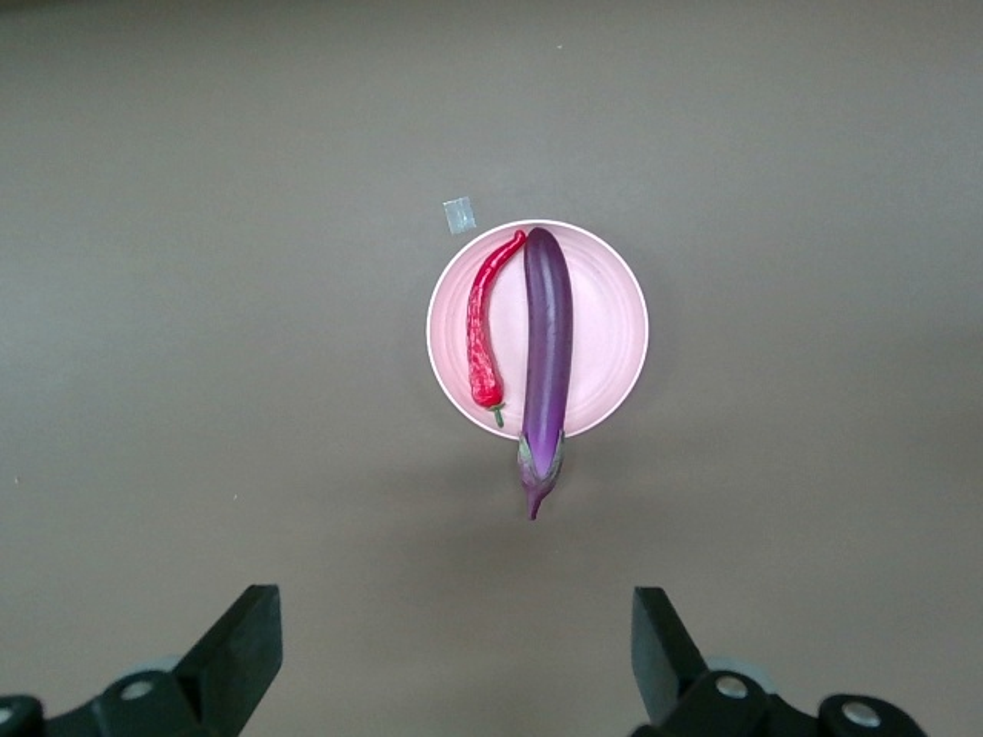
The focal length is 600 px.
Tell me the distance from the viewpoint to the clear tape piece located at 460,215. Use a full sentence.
Looking through the camera, the clear tape piece located at 460,215 is about 550 mm away.
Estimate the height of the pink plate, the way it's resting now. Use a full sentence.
In this pose, the height of the pink plate is 23 mm.
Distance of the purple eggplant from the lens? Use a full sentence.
The z-distance from the camera to the purple eggplant is 510 mm.
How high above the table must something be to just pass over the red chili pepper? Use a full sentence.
Measured up from the table, the highest point of the red chili pepper is at 30 mm.
